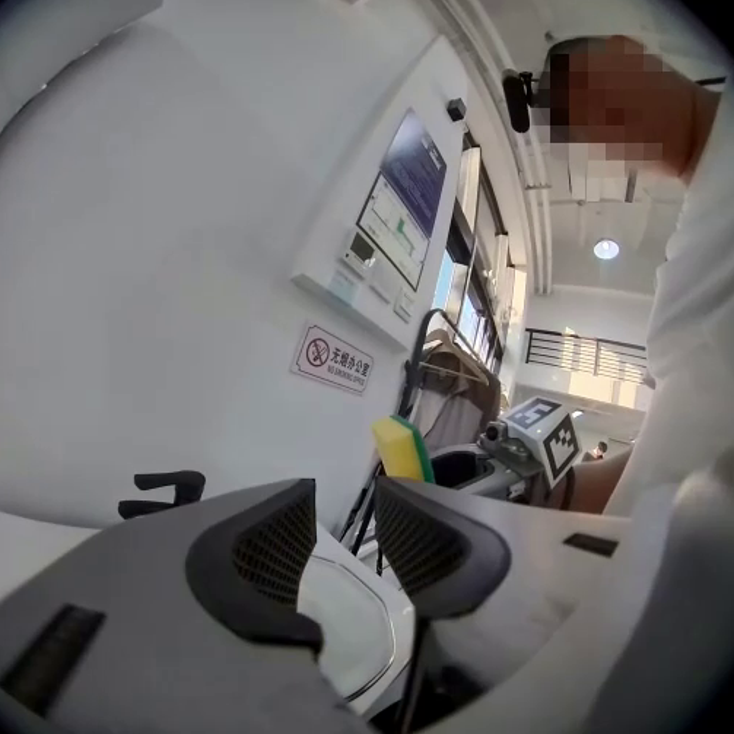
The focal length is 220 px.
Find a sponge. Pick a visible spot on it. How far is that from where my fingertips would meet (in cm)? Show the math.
Where the fingertips would meet: pixel (357, 469), depth ≈ 11.0 cm
Sponge: pixel (402, 447), depth ≈ 17.8 cm
Forward = object depth - fingertip depth = 17.8 - 11.0 = 6.8 cm
Right of the fingertips ≈ 4.2 cm
Down from the fingertips ≈ 1.3 cm
Straight-line distance = sqrt(forward^2 + right^2 + down^2) = sqrt(6.8^2 + 4.2^2 + 1.3^2) = 8.1 cm
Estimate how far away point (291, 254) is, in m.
0.423
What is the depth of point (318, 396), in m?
0.541
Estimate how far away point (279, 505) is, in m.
0.076
